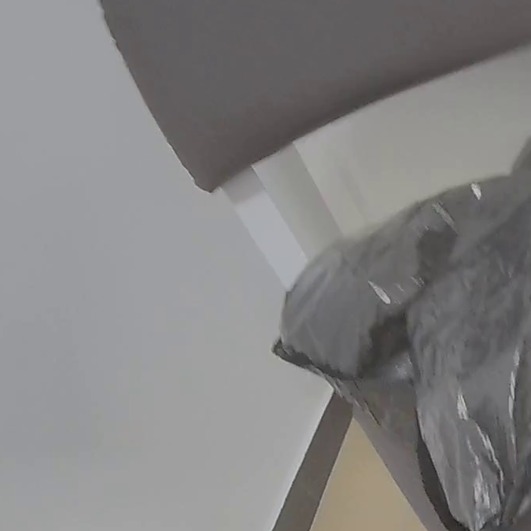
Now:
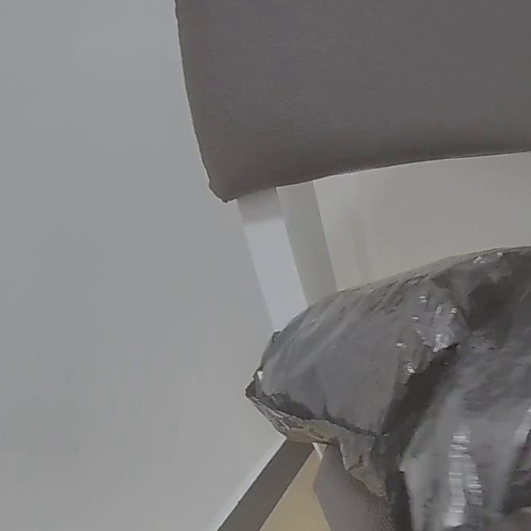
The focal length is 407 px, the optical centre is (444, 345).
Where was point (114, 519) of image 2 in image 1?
[200, 494]
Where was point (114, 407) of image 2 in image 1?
[173, 397]
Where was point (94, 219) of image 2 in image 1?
[104, 239]
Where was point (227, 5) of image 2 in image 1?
[157, 27]
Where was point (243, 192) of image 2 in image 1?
[225, 178]
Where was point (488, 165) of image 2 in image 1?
[451, 82]
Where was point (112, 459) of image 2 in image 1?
[184, 442]
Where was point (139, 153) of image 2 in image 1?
[125, 167]
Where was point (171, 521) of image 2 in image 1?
[251, 483]
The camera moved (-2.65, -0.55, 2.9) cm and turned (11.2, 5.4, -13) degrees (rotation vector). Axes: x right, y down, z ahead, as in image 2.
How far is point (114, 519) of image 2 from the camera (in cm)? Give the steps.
Match in image 1: (200, 494)
Lens distortion: too large to triangulate
Estimated depth: about 42.3 cm
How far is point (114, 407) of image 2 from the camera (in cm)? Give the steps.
Match in image 1: (173, 397)
Lens distortion: too large to triangulate
Estimated depth: about 43.6 cm
